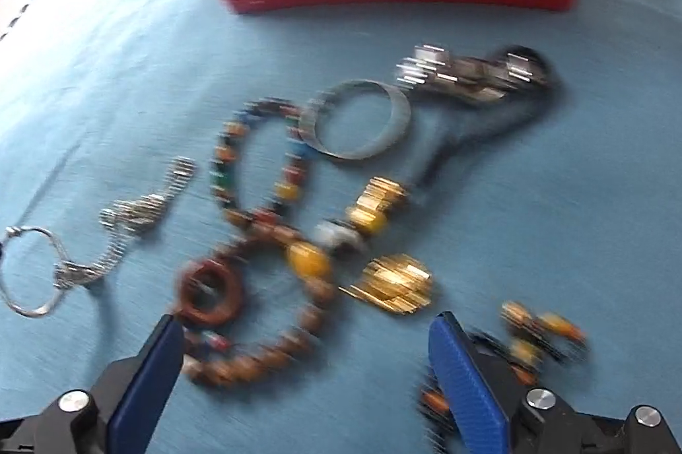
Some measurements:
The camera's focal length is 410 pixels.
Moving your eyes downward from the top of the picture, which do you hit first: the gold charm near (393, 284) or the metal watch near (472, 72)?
the metal watch

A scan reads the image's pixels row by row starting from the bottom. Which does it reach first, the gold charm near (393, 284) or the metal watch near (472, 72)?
the gold charm

